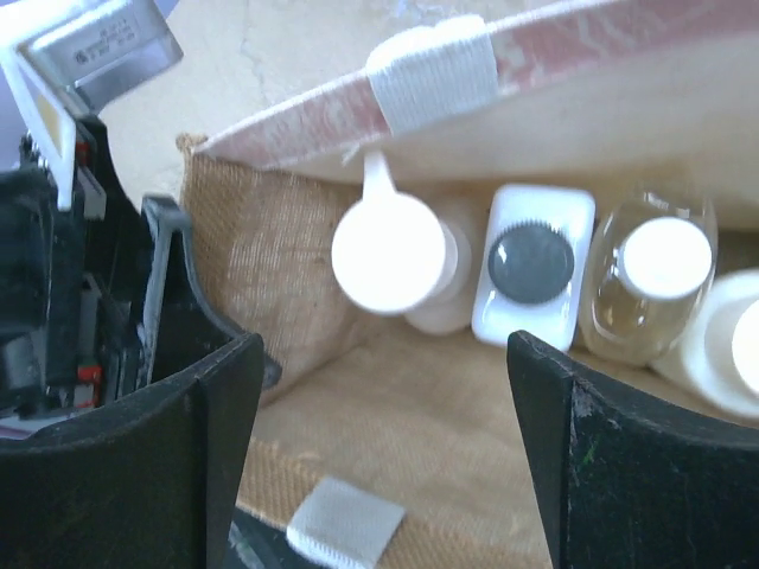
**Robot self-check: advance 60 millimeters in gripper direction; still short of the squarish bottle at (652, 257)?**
No.

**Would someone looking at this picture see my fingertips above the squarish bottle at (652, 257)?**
No.

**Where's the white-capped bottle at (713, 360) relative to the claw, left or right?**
Right.

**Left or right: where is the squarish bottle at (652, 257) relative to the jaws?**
Right.

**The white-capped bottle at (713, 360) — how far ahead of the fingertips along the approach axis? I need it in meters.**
0.021 meters.

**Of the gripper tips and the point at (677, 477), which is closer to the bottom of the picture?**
The point at (677, 477).

